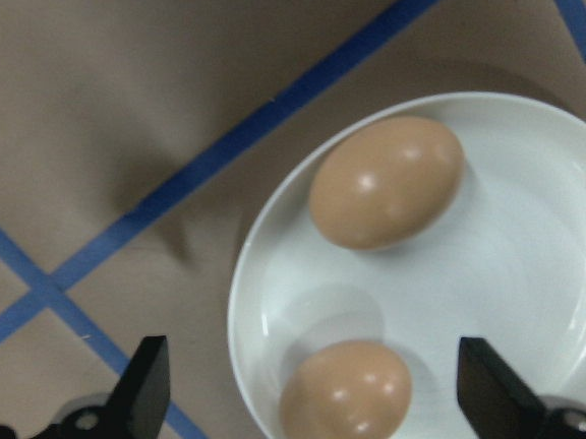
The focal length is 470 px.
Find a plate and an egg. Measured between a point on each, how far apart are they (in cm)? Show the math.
Plate: pixel (494, 271), depth: about 20.8 cm
Egg: pixel (349, 392), depth: about 18.7 cm
Gap across the image: about 8.1 cm
Depth gap = 20.8 - 18.7 = 2.1 cm
Total distance = sqrt(gap across the image^2 + depth gap^2) = sqrt(8.1^2 + 2.1^2) = 8.4 cm
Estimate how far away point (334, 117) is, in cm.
18.8
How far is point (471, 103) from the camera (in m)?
0.178
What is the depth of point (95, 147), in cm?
18.5
